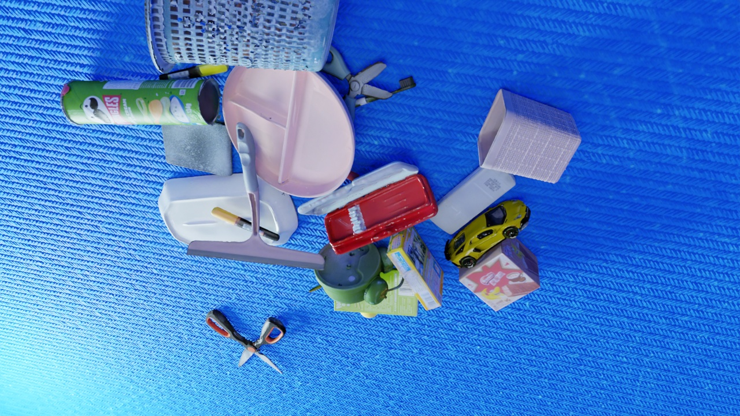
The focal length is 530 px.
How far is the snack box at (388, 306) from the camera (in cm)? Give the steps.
Edges: (333, 303), (418, 301)
Actual size parallel to the image plane ≈ 15.7 cm
Size in pixels = √((418 - 333)² + (303 - 301)²) = 85 px
Distance = focal length × actual size / size in pixels = 530 × 15.7 / 85 = 97.9 cm
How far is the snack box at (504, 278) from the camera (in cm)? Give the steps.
Edges: (475, 294), (535, 255)
Actual size parallel to the image plane ≈ 11.9 cm
Size in pixels = √((535 - 475)² + (294 - 255)²) = 72 px
Distance = focal length × actual size / size in pixels = 530 × 11.9 / 72 = 87.6 cm
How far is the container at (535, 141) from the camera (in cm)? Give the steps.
Edges: (483, 124), (572, 157)
Actual size parallel to the image plane ≈ 13.1 cm
Size in pixels = √((572 - 483)² + (157 - 124)²) = 95 px
Distance = focal length × actual size / size in pixels = 530 × 13.1 / 95 = 73.1 cm
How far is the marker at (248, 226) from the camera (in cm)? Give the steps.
Edges: (212, 210), (278, 240)
Actual size parallel to the image plane ≈ 12.6 cm
Size in pixels = √((278 - 212)² + (240 - 210)²) = 72 px
Distance = focal length × actual size / size in pixels = 530 × 12.6 / 72 = 92.8 cm
